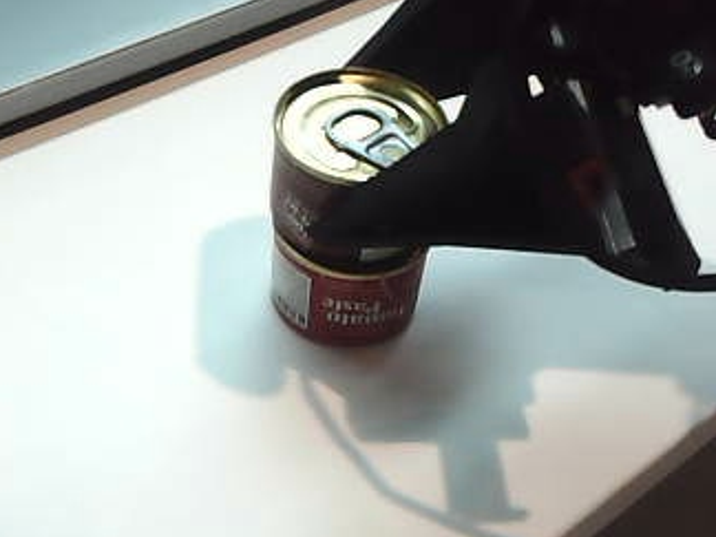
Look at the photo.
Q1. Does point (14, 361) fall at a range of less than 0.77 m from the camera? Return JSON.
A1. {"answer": true}

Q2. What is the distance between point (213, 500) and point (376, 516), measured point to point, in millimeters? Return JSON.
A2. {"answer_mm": 49}

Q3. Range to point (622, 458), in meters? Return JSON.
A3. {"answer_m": 0.326}

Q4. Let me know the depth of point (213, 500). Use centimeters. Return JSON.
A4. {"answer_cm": 29.8}

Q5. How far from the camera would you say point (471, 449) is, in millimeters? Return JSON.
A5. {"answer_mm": 322}

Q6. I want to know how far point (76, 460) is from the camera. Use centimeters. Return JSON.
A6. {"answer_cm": 30.2}

